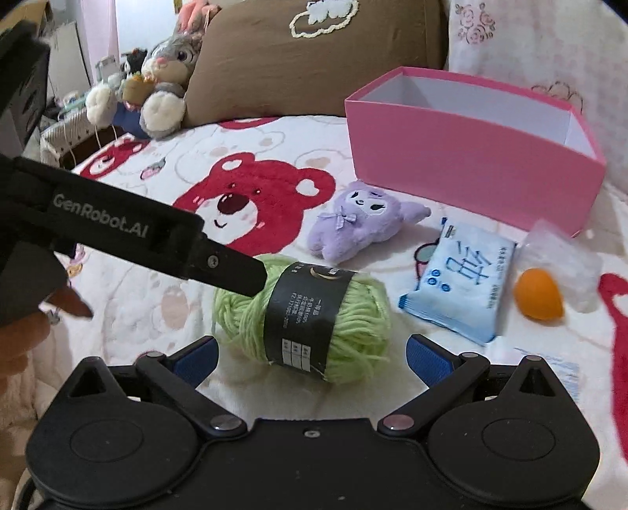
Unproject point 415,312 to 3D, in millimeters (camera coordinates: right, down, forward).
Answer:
(79, 30, 212)

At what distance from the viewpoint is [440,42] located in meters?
0.34

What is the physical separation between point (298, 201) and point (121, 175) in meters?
0.46

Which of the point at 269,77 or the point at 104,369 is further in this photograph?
the point at 269,77

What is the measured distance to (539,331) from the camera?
17.5 centimetres

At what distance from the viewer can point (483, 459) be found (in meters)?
0.04

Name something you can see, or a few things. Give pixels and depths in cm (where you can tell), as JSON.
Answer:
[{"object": "brown pillow", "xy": [314, 67], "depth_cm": 42.7}, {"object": "black paper band", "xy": [302, 318]}, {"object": "grey plush rabbit", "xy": [165, 78], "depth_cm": 58.1}]

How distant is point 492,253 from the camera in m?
0.22

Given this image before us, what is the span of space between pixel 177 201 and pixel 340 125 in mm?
295

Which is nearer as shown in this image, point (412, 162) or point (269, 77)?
point (412, 162)

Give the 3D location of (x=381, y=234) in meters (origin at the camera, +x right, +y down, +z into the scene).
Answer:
(0.064, -0.034, 0.257)

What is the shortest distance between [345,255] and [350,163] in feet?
0.59

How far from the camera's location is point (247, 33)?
46.3cm

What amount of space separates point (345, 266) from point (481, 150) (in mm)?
175

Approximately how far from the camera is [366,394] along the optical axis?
177 mm

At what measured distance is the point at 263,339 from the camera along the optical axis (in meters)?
0.18

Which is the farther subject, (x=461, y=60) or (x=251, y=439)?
(x=461, y=60)

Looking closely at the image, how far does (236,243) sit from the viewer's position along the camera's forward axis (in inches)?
11.82
